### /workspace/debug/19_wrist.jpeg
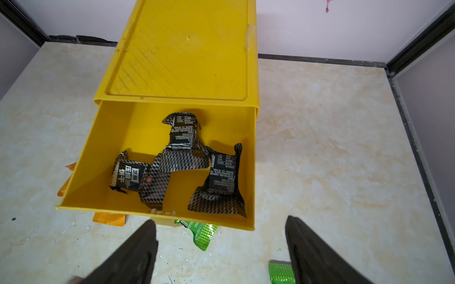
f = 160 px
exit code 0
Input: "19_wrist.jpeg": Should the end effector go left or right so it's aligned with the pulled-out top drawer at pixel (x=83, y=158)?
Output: Left.
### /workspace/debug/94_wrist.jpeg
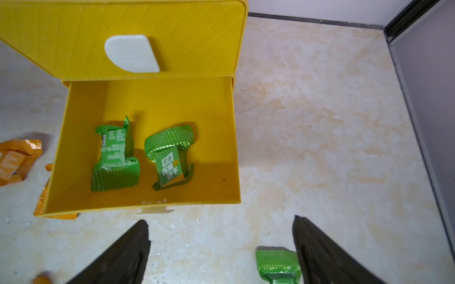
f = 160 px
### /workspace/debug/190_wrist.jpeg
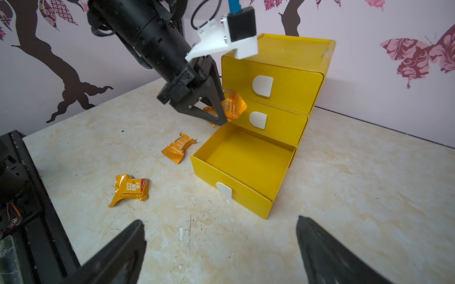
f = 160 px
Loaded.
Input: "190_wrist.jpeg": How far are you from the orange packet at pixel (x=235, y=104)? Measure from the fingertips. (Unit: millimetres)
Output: Around 193 mm.
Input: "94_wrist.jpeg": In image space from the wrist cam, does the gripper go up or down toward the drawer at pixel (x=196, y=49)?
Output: Up.
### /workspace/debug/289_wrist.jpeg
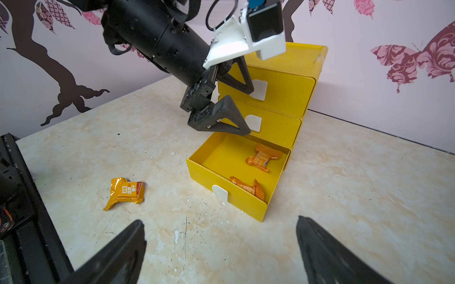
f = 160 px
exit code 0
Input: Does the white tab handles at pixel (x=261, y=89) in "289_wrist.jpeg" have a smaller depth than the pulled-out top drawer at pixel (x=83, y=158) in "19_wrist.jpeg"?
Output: Nope.
